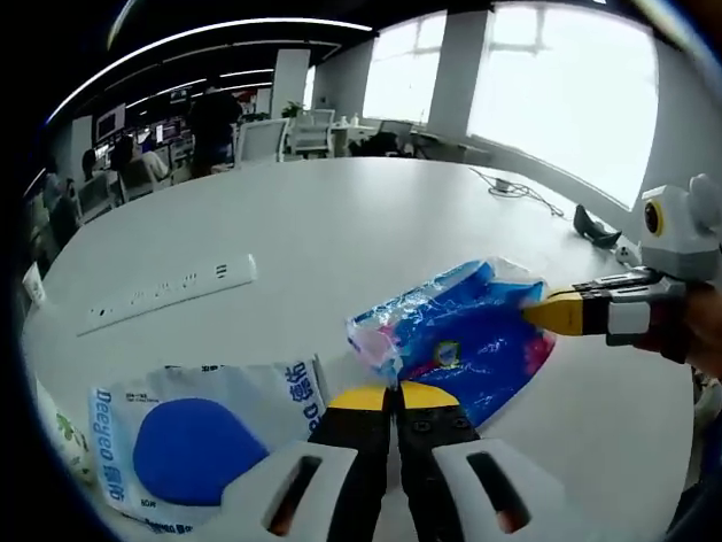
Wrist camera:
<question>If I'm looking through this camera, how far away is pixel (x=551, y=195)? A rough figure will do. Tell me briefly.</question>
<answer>Around 91 cm.</answer>
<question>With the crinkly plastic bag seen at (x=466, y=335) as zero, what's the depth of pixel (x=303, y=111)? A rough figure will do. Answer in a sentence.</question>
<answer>Pixel (x=303, y=111) sits 225 cm further back.</answer>
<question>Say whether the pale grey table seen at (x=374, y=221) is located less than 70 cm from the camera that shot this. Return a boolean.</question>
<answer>true</answer>
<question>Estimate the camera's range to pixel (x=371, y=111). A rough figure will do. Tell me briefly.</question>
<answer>Depth: 341 cm.</answer>
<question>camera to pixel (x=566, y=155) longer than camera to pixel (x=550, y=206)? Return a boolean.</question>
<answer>true</answer>
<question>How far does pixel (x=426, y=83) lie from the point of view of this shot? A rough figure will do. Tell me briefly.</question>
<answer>Around 231 cm.</answer>
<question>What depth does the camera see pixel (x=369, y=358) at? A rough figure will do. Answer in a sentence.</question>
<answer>The camera is 13 cm from pixel (x=369, y=358).</answer>
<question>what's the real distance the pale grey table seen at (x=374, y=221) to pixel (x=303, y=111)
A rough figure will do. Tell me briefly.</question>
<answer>Approximately 281 cm.</answer>
